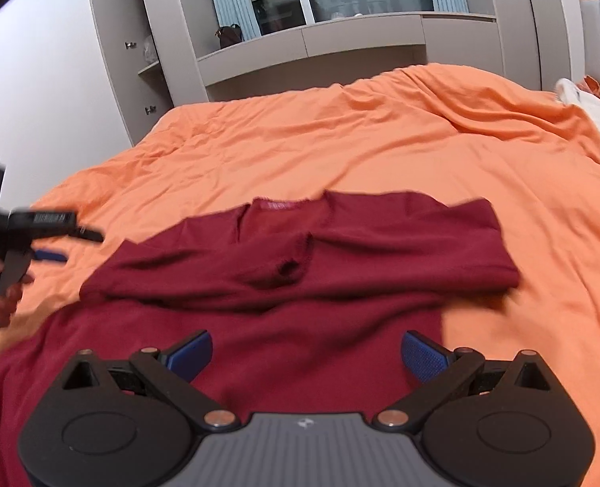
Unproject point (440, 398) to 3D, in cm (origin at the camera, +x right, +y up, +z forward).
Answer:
(3.4, -3.7, 5.9)

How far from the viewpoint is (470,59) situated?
125.2 cm

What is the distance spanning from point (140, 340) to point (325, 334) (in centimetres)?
17.3

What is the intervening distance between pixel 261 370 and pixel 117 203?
72.1cm

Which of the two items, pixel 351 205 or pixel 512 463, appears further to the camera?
pixel 351 205

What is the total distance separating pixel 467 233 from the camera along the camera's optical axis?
10.63 inches

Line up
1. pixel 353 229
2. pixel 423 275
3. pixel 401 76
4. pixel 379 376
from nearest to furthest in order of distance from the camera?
1. pixel 379 376
2. pixel 423 275
3. pixel 353 229
4. pixel 401 76

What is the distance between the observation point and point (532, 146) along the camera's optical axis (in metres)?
0.454

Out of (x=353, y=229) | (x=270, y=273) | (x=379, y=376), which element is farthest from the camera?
(x=353, y=229)

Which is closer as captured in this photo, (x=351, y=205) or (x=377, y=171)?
(x=351, y=205)

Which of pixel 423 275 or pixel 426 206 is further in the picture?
pixel 426 206

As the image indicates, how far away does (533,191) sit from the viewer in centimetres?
32.0

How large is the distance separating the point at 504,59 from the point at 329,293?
6.188 feet

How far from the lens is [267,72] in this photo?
174.5 centimetres

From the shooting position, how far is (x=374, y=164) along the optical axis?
52.0 cm

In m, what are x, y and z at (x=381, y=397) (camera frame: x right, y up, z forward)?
(0.044, -0.082, 0.139)

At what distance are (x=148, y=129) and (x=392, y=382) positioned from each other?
7.608ft

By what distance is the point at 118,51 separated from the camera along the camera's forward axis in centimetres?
147.7

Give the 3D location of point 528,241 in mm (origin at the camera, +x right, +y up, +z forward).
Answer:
(261, 7, 265)

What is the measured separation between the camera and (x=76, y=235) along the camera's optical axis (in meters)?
0.252

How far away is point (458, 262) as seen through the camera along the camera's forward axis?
22.9 centimetres

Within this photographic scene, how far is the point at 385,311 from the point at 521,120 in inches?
27.35

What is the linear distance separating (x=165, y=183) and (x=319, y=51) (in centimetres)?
128.0
